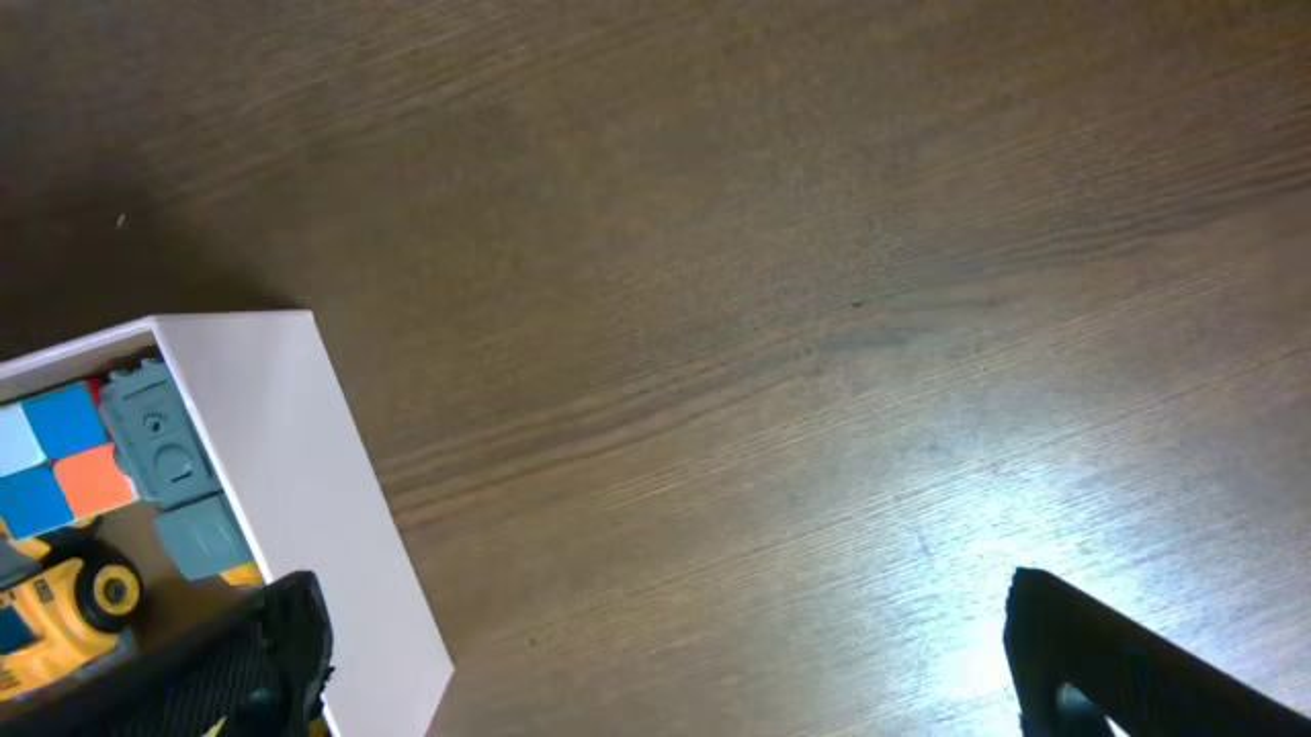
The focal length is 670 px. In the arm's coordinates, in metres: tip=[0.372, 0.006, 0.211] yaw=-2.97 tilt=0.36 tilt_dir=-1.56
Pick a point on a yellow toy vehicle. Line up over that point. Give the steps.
Yellow toy vehicle: pixel (70, 604)
Spot straight below the gripper: (625, 404)
Error right in the picture ≈ -0.232 m
Error up in the picture ≈ -0.079 m
Picture right, in the arm's axes = (cos(yaw), sin(yaw)) = (cos(-2.97), sin(-2.97)) = (-0.985, -0.171)
Picture up, in the arm's axes = (-sin(yaw), cos(yaw)) = (0.171, -0.985)
Move = error right × picture right + error up × picture up = -0.232 × (-0.985, -0.171) + (-0.079) × (0.171, -0.985) = (0.215, 0.117) m
New position = tip + move = (0.372, 0.006) + (0.215, 0.117) = (0.587, 0.123) m
Distance to move = √(0.215² + 0.117²) = 0.245 m
Lined up before moving (within 0.02 m)? 0.245 ≥ 0.02, so no
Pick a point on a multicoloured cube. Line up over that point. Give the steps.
Multicoloured cube: pixel (66, 484)
Spot straight below the gripper: (625, 404)
Error right in the picture ≈ -0.217 m
Error up in the picture ≈ -0.023 m
Picture right, in the arm's axes = (cos(yaw), sin(yaw)) = (cos(-2.97), sin(-2.97)) = (-0.985, -0.171)
Picture up, in the arm's axes = (-sin(yaw), cos(yaw)) = (0.171, -0.985)
Move = error right × picture right + error up × picture up = -0.217 × (-0.985, -0.171) + (-0.023) × (0.171, -0.985) = (0.210, 0.060) m
New position = tip + move = (0.372, 0.006) + (0.210, 0.060) = (0.582, 0.066) m
Distance to move = √(0.210² + 0.060²) = 0.218 m
Lined up before moving (within 0.02 m)? 0.218 ≥ 0.02, so no
